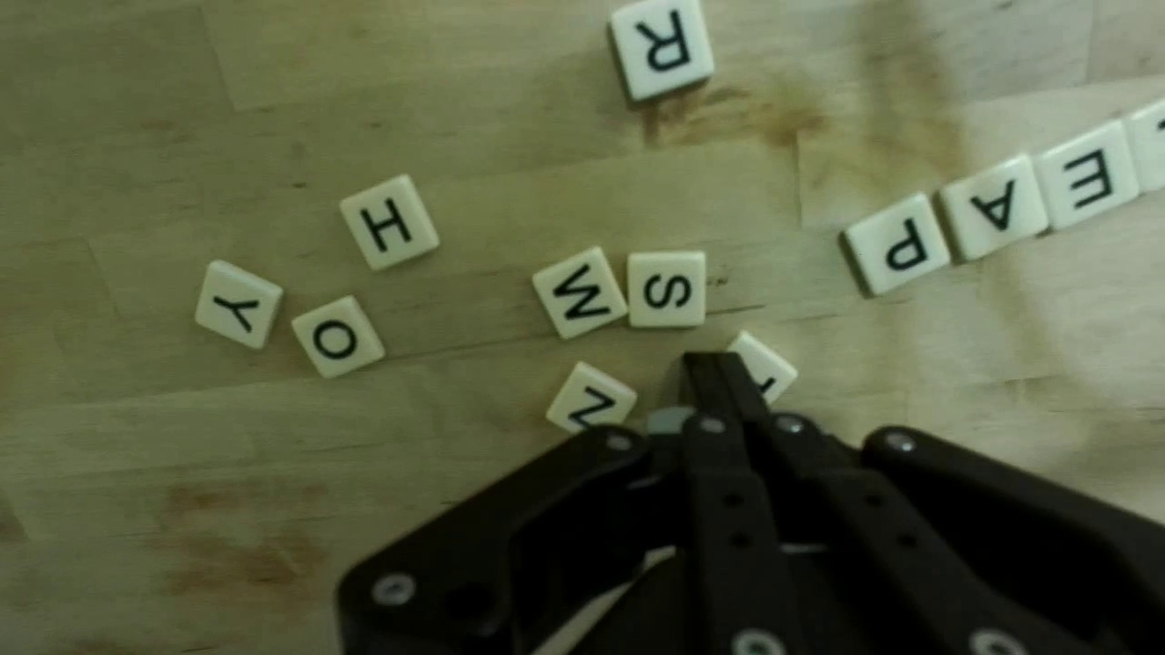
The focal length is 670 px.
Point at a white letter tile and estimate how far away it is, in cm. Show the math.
Location: (769, 365)
Edges: (734, 338), (785, 389)
Size in pixels = sqrt((785 - 734)^2 + (389 - 338)^2) = 72 px
Actual size: about 2.0 cm
Depth = focal length * actual size / size in pixels = 670 * 2.0 / 72 = 18.6 cm
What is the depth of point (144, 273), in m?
0.18
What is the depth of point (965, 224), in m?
0.15
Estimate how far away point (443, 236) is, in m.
0.17
